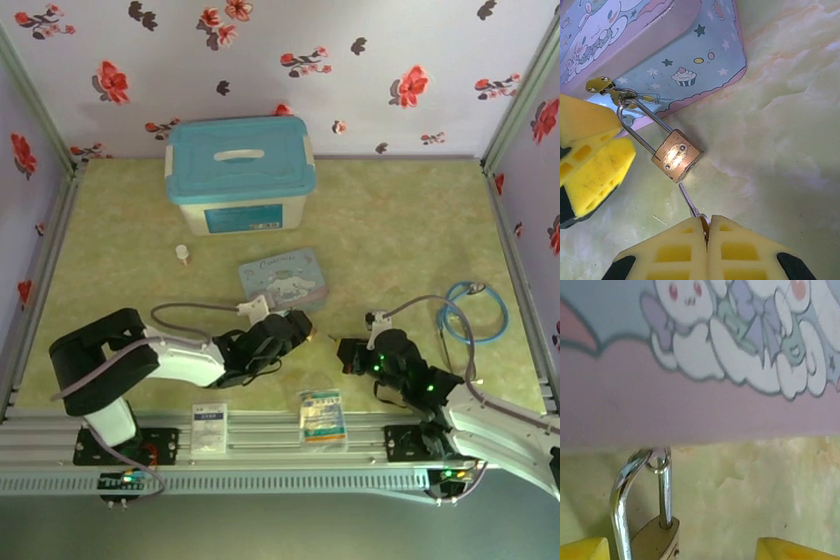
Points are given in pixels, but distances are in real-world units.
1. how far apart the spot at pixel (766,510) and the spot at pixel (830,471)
Approx. 13.6 cm
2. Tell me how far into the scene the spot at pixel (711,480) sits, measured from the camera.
Approx. 18.1 cm
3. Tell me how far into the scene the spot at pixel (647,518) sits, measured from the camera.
Approx. 14.2 cm
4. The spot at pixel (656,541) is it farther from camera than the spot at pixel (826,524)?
Nope
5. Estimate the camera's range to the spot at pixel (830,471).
Approx. 33.4 cm
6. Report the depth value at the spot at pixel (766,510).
Approx. 22.6 cm
